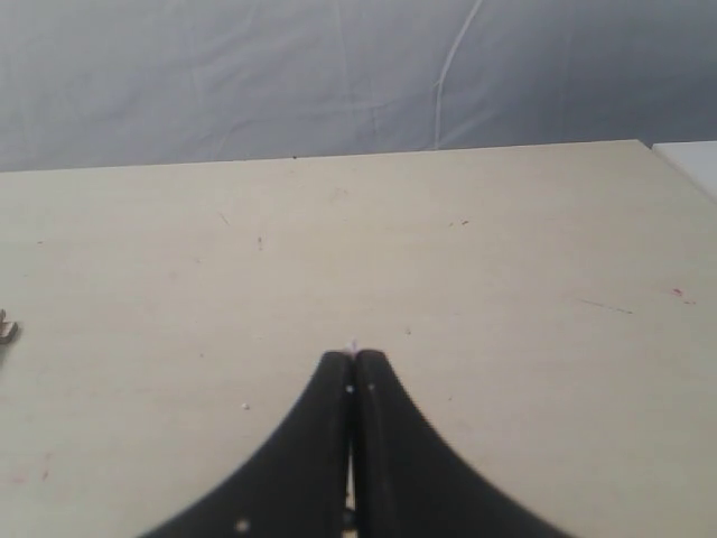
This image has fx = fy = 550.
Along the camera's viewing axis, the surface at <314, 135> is eighty-two centimetres out.
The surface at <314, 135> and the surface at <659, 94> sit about fifty centimetres from each other.
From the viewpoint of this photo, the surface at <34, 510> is thirty centimetres away.
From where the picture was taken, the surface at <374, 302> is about forty-four centimetres away.
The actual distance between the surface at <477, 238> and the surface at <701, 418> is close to twenty-three centimetres.
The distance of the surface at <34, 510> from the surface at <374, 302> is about twenty-five centimetres.
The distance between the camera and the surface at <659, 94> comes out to seventy-nine centimetres.
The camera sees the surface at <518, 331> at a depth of forty-one centimetres.
